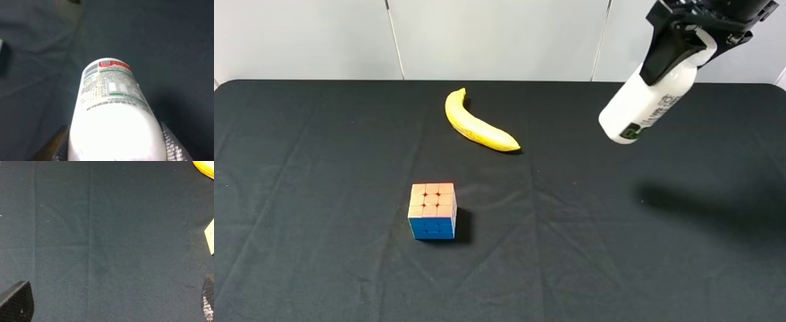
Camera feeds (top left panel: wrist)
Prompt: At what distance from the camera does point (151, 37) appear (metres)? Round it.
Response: 0.33 metres, roughly.

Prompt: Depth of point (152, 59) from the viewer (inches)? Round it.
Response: I'd say 13 inches.

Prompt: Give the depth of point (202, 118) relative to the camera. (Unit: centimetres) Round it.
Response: Maybe 33 centimetres.

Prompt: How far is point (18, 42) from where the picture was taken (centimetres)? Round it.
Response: I'd estimate 36 centimetres.

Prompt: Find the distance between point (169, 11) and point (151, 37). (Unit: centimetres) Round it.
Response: Looks like 5 centimetres.

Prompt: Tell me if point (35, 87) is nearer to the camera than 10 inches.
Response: nope

